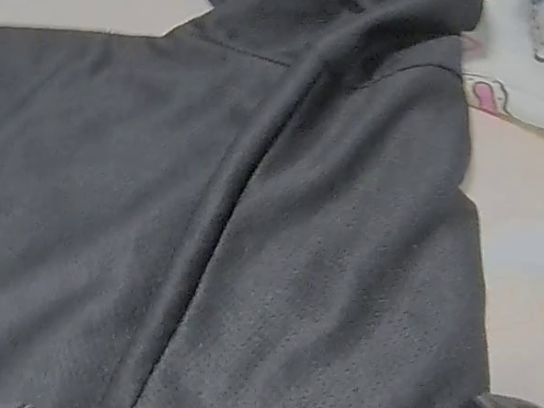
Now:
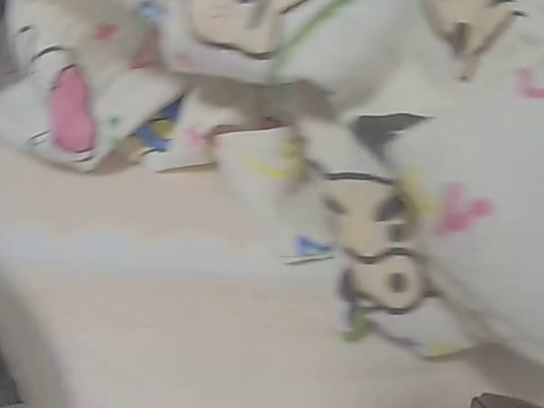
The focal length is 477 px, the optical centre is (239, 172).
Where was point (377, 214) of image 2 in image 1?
out of view
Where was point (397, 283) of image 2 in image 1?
out of view
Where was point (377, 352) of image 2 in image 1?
out of view
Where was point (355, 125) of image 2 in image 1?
out of view
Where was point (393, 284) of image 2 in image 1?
out of view
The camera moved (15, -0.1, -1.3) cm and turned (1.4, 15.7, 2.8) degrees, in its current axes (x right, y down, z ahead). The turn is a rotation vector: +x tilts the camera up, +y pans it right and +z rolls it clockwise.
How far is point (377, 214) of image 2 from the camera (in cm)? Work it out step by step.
Match in image 1: out of view, so can't triangulate
Depth ≈ 11.7 cm
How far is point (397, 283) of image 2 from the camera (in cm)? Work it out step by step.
Match in image 1: out of view, so can't triangulate
Depth ≈ 11.1 cm
